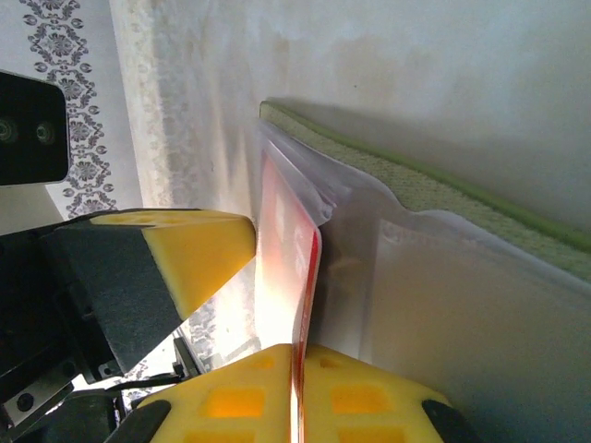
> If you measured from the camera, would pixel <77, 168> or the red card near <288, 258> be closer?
the red card near <288, 258>
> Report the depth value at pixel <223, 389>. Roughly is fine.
roughly 7cm
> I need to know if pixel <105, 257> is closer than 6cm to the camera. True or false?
false
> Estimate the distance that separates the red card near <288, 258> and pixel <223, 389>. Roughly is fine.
roughly 6cm
